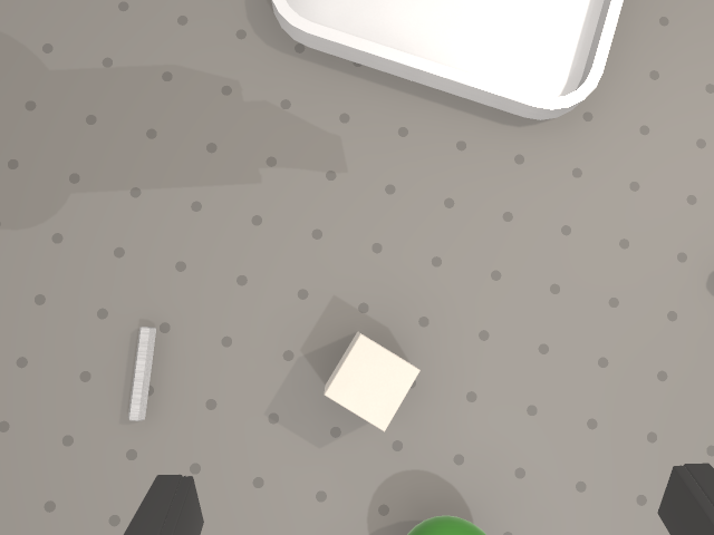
From where the picture was taken, the cube at (370, 381) is about 202 mm away.
From where the picture was taken, pixel (382, 379) is about 202 mm away.
From where the picture was taken, pixel (443, 337) is about 232 mm away.
From where the picture was taken, pixel (322, 197) is about 235 mm away.
From where the picture was taken, pixel (625, 52) is about 248 mm away.
From where the picture was taken, pixel (414, 344) is about 231 mm away.
